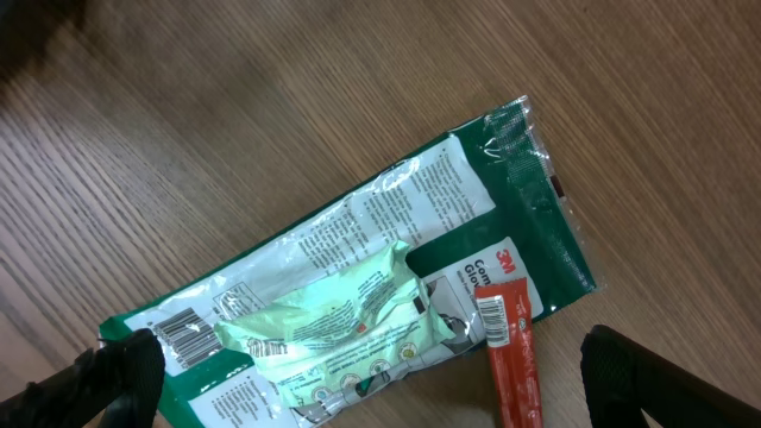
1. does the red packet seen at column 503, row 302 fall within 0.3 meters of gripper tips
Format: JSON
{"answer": true}
